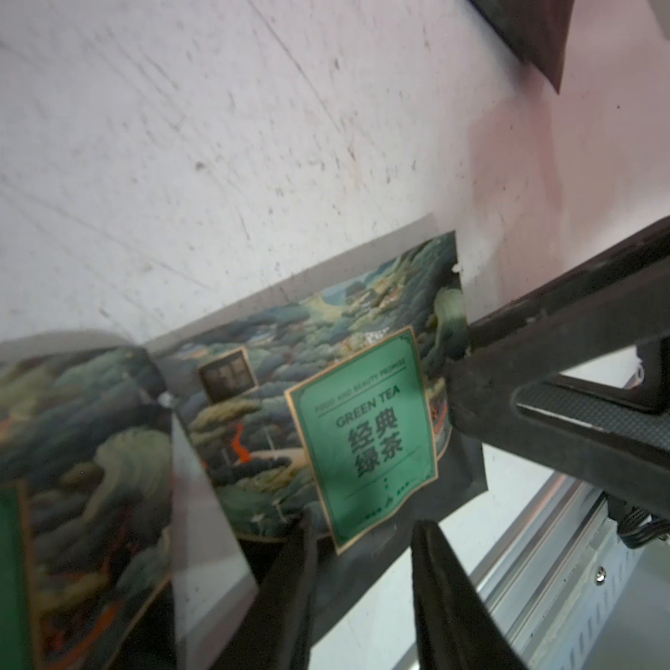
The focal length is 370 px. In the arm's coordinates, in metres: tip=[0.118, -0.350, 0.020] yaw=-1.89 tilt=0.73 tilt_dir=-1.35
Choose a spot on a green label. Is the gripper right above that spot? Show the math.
Green label: pixel (365, 453)
Going straight down, the gripper lands at: (345, 524)
Gap right in the picture: about 0.005 m
Gap up in the picture: about 0.019 m
Picture right, in the arm's axes = (cos(yaw), sin(yaw)) = (cos(-1.89), sin(-1.89)) = (-0.314, -0.949)
Picture up, in the arm's axes = (-sin(yaw), cos(yaw)) = (0.949, -0.314)
Move = gap right * picture right + gap up * picture up = 0.005 * (-0.314, -0.949) + 0.019 * (0.949, -0.314) = (0.016, -0.011) m
Goal = tip + move = (0.118, -0.350) + (0.016, -0.011) = (0.134, -0.361) m
Distance to move = sqrt(0.016^2 + (-0.011)^2) = 0.019 m
Lined up (within 0.02 m)? 0.019 < 0.02, so yes
